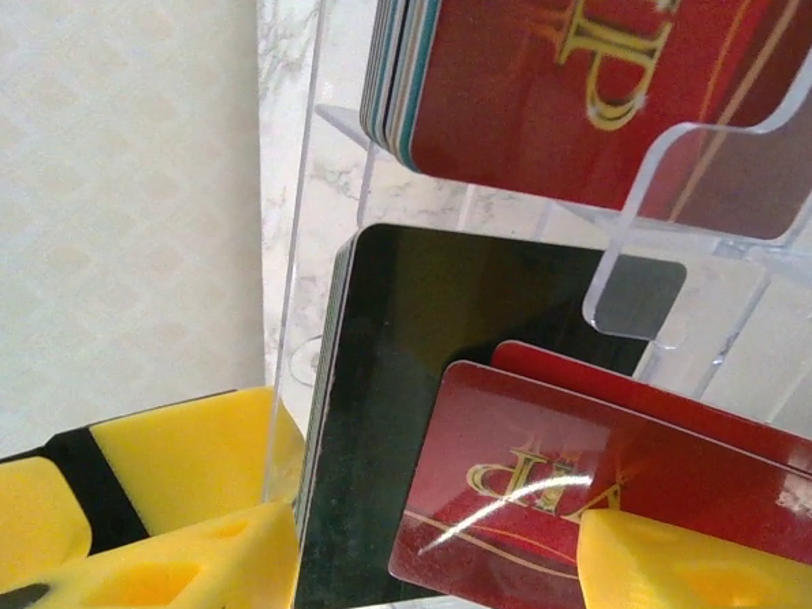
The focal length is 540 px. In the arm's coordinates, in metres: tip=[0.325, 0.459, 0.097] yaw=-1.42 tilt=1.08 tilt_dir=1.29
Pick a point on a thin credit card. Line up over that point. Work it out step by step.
Thin credit card: at (425, 300)
Going straight down, the gripper lands at: (439, 533)
Offset right in the picture: about 0.012 m, ignoring height (the point only appears left of the landing spot because of the viewpoint)
Offset up in the picture: about 0.041 m
Picture right, in the arm's axes = (cos(yaw), sin(yaw)) = (cos(-1.42), sin(-1.42)) = (0.150, -0.989)
Picture up, in the arm's axes = (-sin(yaw), cos(yaw)) = (0.989, 0.150)
Move = offset right * picture right + offset up * picture up = 0.012 * (0.150, -0.989) + 0.041 * (0.989, 0.150) = (0.042, -0.006) m
Target = tip + move = (0.325, 0.459) + (0.042, -0.006) = (0.367, 0.453) m
Distance to move = sqrt(0.042^2 + (-0.006)^2) = 0.042 m
Lined up before the move (within 0.02 m)? 0.042 >= 0.02, so no
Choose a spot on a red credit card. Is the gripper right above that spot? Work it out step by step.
Red credit card: at (522, 454)
Going straight down, the gripper lands at: (439, 533)
Offset right in the picture: about 0.015 m
Offset up in the picture: about 0.017 m
Picture right, in the arm's axes = (cos(yaw), sin(yaw)) = (cos(-1.42), sin(-1.42)) = (0.150, -0.989)
Picture up, in the arm's axes = (-sin(yaw), cos(yaw)) = (0.989, 0.150)
Move = offset right * picture right + offset up * picture up = 0.015 * (0.150, -0.989) + 0.017 * (0.989, 0.150) = (0.019, -0.012) m
Target = tip + move = (0.325, 0.459) + (0.019, -0.012) = (0.344, 0.447) m
Distance to move = sqrt(0.019^2 + (-0.012)^2) = 0.022 m
Lined up (within 0.02 m)? 0.022 >= 0.02, so no
